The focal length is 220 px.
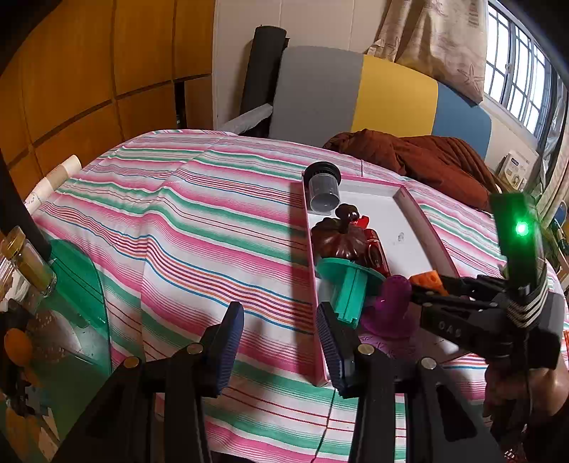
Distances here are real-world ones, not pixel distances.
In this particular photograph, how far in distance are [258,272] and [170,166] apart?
1.062ft

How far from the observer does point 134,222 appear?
0.273 m

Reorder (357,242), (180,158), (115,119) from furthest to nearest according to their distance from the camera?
(115,119), (180,158), (357,242)

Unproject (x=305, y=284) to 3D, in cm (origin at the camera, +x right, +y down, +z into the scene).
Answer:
(2.6, 3.6, 22.3)

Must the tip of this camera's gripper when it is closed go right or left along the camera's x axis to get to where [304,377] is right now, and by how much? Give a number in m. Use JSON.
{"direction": "right", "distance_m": 0.020}

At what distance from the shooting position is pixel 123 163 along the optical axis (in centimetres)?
41.4

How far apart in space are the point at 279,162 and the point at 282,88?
0.698 meters

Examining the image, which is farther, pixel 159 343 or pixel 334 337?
pixel 159 343

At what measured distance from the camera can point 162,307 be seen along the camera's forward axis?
189 millimetres

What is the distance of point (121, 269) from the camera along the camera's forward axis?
0.215m

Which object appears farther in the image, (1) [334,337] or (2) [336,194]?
(2) [336,194]

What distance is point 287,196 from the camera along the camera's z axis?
330 mm

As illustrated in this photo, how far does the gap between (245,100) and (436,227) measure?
1070 mm

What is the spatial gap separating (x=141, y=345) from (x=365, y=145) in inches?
21.61

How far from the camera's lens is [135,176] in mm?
368

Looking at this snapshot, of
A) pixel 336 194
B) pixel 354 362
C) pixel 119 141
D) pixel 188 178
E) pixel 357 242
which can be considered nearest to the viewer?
pixel 354 362

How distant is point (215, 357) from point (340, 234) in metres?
0.180

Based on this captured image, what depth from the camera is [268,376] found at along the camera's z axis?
0.156 metres

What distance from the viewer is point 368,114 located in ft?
2.543

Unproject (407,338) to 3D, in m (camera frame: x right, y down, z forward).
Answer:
(0.112, 0.079, 0.158)

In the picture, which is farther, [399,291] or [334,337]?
[399,291]

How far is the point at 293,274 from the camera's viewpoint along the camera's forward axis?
23.2cm

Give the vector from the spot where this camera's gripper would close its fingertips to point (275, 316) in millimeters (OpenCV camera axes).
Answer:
(-4, 27, 65)

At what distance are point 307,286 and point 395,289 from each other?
0.091 meters

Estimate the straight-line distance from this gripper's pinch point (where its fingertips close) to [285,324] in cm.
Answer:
6.9

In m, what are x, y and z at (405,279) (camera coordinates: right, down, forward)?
(0.108, 0.026, 0.165)

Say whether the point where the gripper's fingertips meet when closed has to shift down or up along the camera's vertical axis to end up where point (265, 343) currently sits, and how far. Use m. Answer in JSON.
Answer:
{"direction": "down", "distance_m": 0.046}
